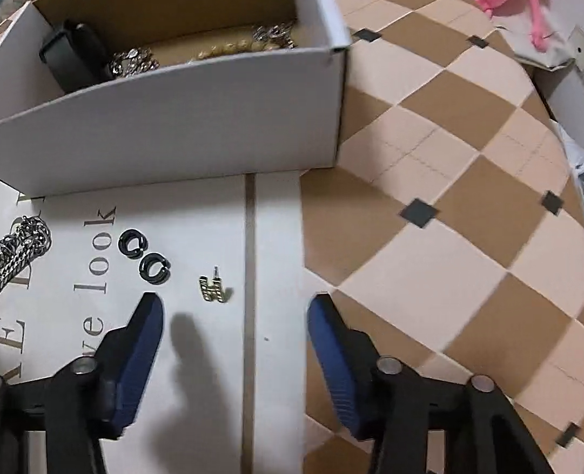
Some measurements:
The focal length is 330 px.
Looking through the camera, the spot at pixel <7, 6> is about 12.2 inches away.
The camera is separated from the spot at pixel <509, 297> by 5.0 inches.
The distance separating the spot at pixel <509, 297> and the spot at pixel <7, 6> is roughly 29.4 inches.
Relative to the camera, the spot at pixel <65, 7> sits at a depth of 5.5 inches.
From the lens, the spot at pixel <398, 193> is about 5.7 inches away.
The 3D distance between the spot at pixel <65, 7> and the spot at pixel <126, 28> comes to 1.9 inches.
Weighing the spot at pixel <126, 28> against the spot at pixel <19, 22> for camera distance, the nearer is the spot at pixel <19, 22>.
